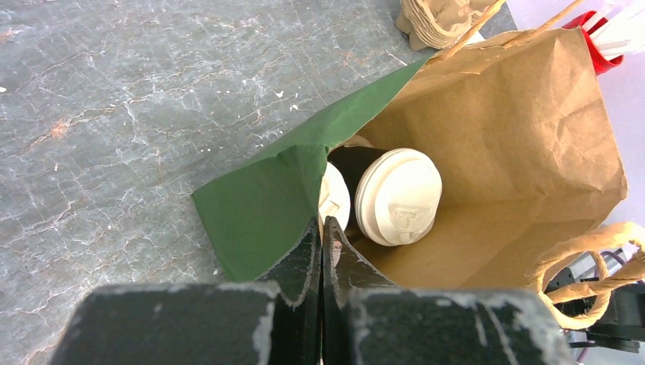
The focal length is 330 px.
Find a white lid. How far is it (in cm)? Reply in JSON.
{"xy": [399, 185], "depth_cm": 27.3}
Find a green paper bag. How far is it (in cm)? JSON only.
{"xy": [496, 108], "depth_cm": 25.4}
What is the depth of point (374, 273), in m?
0.084
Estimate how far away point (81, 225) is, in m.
0.297
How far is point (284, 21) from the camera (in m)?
0.452
